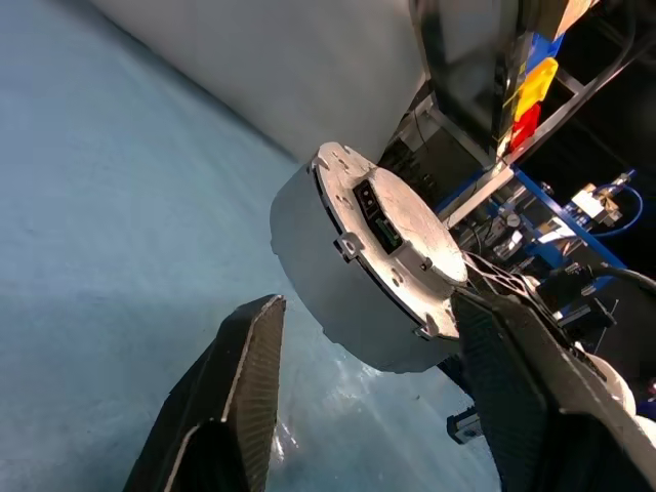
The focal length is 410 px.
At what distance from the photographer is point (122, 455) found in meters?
0.124

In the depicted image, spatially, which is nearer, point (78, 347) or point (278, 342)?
point (278, 342)

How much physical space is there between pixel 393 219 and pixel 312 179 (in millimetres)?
28

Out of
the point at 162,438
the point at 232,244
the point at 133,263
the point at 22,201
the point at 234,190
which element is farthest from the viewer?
the point at 234,190

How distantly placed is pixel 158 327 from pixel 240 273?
103 millimetres

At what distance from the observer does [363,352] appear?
0.121m

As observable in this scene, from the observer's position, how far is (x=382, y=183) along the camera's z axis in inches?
5.99

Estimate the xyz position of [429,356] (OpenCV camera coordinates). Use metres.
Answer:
(0.030, 0.031, 0.119)

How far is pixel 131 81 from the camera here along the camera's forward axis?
380mm

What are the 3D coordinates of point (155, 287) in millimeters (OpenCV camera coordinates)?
(-85, 18, 197)

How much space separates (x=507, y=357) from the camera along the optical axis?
7.2 centimetres

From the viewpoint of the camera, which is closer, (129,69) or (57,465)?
(57,465)

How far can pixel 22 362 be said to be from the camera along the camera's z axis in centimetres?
12.0

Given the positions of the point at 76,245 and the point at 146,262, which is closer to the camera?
the point at 76,245

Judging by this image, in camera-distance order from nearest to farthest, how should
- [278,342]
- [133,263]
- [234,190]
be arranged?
1. [278,342]
2. [133,263]
3. [234,190]

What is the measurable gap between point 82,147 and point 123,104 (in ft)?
0.372

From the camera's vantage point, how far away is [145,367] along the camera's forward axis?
6.14 inches

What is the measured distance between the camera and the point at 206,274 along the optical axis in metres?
0.245

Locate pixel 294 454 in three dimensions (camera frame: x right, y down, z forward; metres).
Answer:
(-0.016, 0.093, 0.183)

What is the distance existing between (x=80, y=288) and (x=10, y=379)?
0.050 m

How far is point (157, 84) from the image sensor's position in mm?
424
